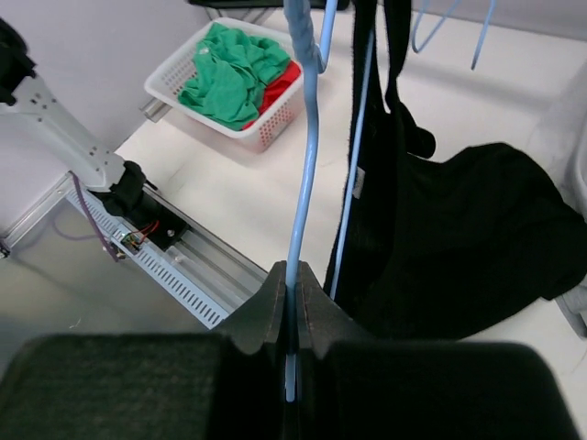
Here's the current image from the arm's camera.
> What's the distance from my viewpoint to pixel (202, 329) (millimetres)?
589 mm
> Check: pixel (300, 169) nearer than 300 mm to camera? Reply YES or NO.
NO
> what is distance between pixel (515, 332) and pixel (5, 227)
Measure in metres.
1.035 m
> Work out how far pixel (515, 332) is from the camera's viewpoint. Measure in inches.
18.8 in
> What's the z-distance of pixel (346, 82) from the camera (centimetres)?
78.6 cm
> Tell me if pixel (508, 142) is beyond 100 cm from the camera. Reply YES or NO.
NO
